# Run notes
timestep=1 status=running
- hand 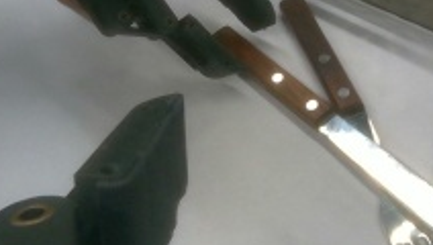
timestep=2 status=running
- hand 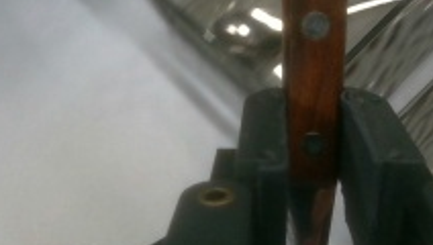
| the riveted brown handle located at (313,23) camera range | 7.9 centimetres |
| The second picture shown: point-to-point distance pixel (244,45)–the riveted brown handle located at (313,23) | 18.5 centimetres |
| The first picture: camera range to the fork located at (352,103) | 20.7 centimetres |
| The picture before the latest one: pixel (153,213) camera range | 7.7 centimetres |
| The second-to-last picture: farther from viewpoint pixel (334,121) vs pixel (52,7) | pixel (52,7) |
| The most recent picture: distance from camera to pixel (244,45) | 26.2 centimetres |
